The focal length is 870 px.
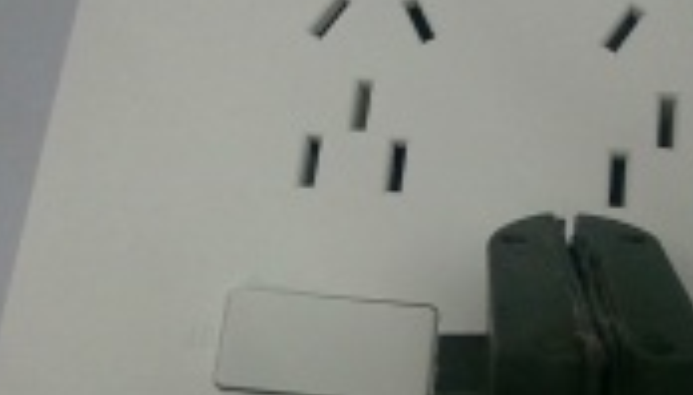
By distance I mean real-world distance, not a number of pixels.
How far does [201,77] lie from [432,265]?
4.7 cm

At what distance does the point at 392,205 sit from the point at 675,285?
0.052 meters

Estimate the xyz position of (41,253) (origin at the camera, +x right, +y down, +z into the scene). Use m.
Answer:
(-0.043, 0.008, 0.134)

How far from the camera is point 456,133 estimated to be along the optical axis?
124 mm

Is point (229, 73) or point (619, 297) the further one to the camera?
point (229, 73)

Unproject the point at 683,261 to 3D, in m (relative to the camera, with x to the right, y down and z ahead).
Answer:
(0.045, 0.008, 0.110)

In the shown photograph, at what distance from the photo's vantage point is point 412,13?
0.134 metres

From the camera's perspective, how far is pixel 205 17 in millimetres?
140

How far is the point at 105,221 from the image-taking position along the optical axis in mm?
133

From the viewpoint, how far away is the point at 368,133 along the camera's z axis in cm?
12.7

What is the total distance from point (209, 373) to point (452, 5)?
0.064m

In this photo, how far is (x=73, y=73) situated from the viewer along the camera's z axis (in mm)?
143

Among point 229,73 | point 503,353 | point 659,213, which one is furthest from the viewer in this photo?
point 229,73

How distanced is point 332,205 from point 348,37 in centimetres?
2.6

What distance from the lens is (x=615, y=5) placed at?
0.409 feet

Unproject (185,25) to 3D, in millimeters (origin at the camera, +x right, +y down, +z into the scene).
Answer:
(-24, -26, 141)

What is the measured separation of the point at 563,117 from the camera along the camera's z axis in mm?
121

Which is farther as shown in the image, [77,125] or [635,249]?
[77,125]

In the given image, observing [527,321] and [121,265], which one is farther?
[121,265]

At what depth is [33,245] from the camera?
5.32 inches

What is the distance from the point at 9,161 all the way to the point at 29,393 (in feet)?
0.185

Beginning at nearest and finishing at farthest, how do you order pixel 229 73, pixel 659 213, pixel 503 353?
pixel 503 353
pixel 659 213
pixel 229 73
